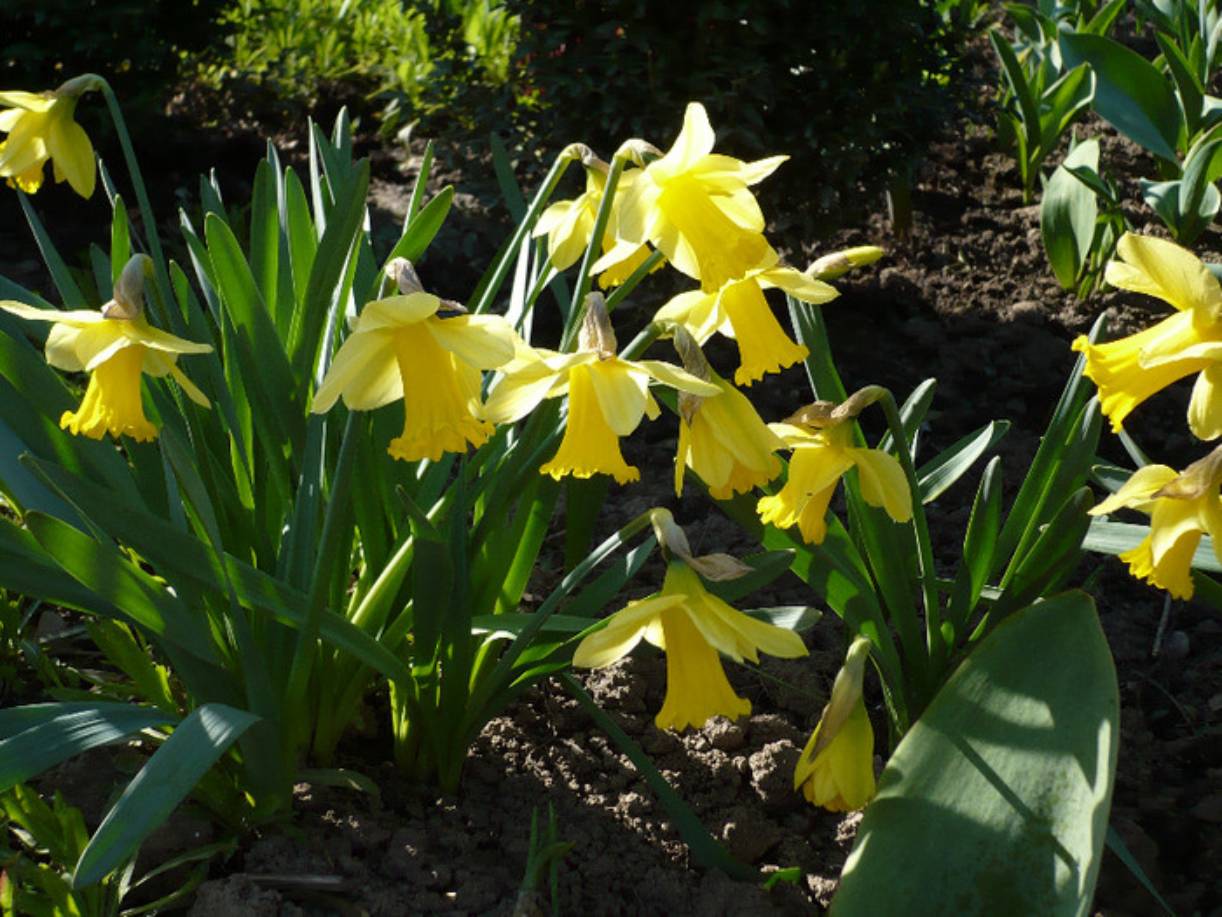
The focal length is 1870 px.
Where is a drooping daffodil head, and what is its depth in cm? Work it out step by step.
Pixel: (589, 397)
Edges: (487, 402), (720, 392)
Apparent size = sqrt((720 - 487)^2 + (402 - 392)^2) = 233 px
Physical size ≈ 7.1 cm
Depth = focal length * physical size / apparent size = 1870 * 7.1 / 233 = 57.0 cm
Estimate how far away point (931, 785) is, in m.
0.612
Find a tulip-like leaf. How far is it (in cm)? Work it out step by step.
Pixel: (1001, 781)
Edges: (906, 914), (1095, 613)
Apparent size = sqrt((1095 - 906)^2 + (914 - 613)^2) = 355 px
Physical size ≈ 11.4 cm
Depth = focal length * physical size / apparent size = 1870 * 11.4 / 355 = 60.1 cm
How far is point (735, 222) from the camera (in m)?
0.593
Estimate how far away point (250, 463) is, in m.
0.706
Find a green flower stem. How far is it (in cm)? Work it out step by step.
Pixel: (919, 530)
Edges: (887, 390), (940, 655)
Apparent size = sqrt((940 - 887)^2 + (655 - 390)^2) = 270 px
Physical size ≈ 10.2 cm
Depth = focal length * physical size / apparent size = 1870 * 10.2 / 270 = 70.6 cm
